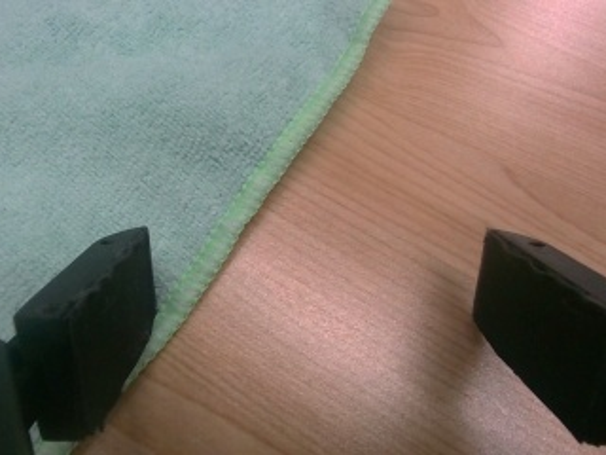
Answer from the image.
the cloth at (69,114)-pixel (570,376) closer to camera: pixel (570,376)
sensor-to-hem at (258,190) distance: 10 cm
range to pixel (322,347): 10 cm
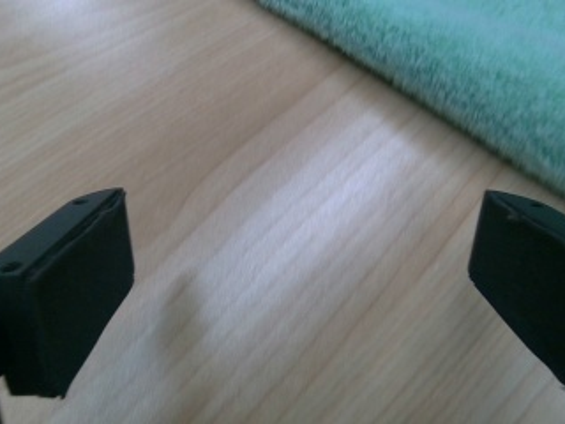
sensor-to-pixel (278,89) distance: 15 cm
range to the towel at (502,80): 13 cm
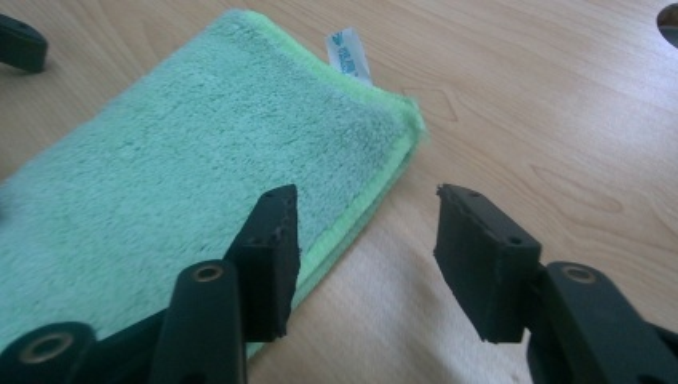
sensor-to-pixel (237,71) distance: 16 cm
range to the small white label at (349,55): 18 cm
